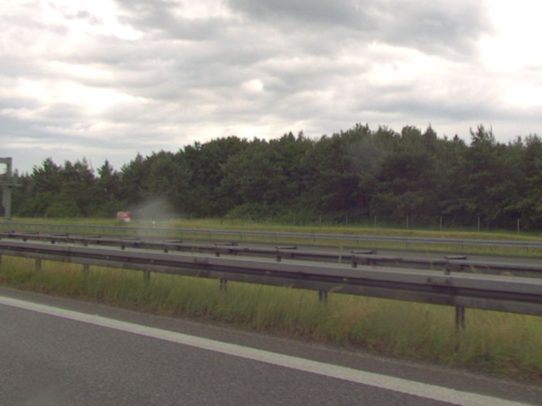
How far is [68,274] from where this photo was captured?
13.1m

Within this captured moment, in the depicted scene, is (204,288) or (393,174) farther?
(393,174)

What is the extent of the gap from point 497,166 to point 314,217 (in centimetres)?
2179

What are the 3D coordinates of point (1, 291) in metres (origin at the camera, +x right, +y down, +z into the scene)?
(-4.71, 1.51, 12.38)

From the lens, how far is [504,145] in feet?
241

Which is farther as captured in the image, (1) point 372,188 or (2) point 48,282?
(1) point 372,188

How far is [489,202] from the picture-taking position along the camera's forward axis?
53.5 meters

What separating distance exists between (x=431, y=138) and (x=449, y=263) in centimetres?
6640

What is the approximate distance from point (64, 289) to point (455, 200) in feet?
163

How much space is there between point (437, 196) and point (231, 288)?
50596 millimetres

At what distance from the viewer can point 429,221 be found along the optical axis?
6036cm

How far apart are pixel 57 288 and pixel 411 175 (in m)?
50.4

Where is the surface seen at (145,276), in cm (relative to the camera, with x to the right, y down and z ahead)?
(-197, 115, 1101)

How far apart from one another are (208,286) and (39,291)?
3.42 metres

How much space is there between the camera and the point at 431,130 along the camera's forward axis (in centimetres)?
7497

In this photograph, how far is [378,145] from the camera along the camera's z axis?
224 ft

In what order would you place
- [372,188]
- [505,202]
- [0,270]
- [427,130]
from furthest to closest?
[427,130], [372,188], [505,202], [0,270]

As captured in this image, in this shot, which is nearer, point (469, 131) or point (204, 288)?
point (204, 288)

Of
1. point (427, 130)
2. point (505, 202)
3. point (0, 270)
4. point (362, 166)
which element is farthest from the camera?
point (427, 130)

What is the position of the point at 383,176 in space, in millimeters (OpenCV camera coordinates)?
(10376, -2385, 60752)

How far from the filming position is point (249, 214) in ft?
258

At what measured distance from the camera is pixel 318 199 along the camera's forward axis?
78.2 m

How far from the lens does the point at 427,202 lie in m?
57.6
